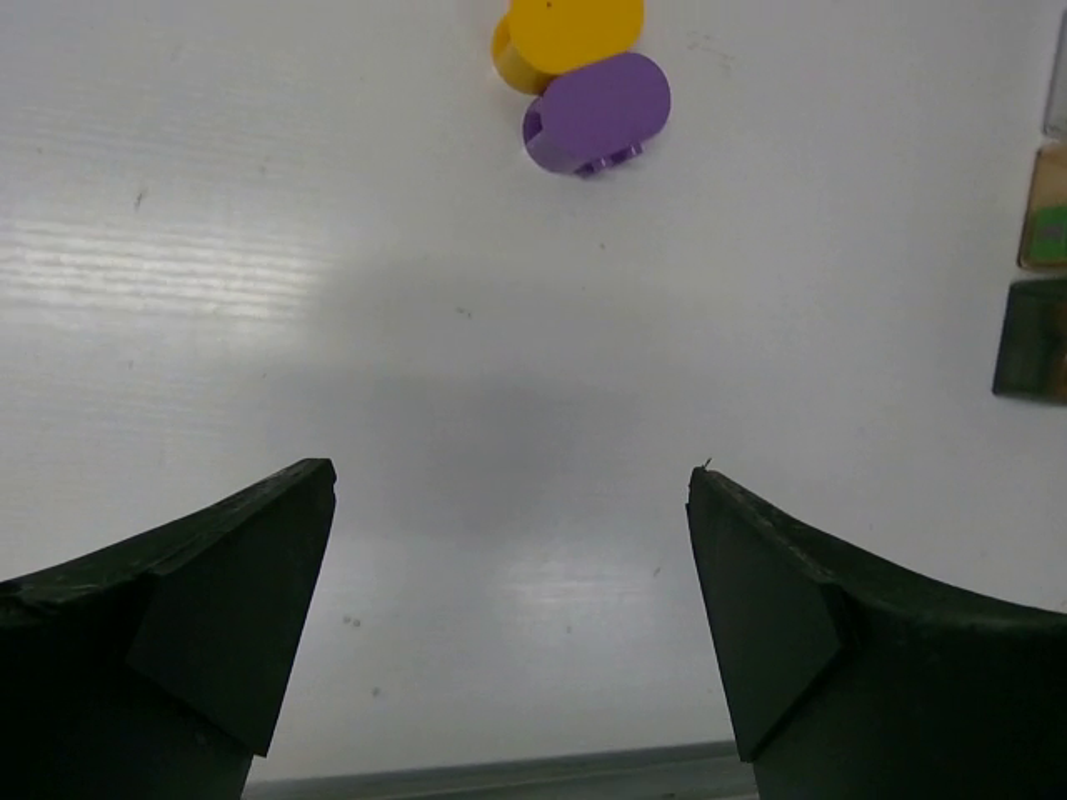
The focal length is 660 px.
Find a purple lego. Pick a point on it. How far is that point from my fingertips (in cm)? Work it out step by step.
Where the fingertips would meet: pixel (506, 479), depth ≈ 14.9 cm
Purple lego: pixel (594, 120), depth ≈ 28.5 cm
Ahead = object depth - fingertip depth = 28.5 - 14.9 = 13.6 cm
Right of the fingertips ≈ 3.3 cm
Down from the fingertips ≈ -14.1 cm
Straight-line distance = sqrt(ahead^2 + right^2 + down^2) = sqrt(13.6^2 + 3.3^2 + (-14.1)^2) = 19.9 cm
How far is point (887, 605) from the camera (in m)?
0.070
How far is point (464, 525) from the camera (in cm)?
32.8
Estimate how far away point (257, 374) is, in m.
0.290
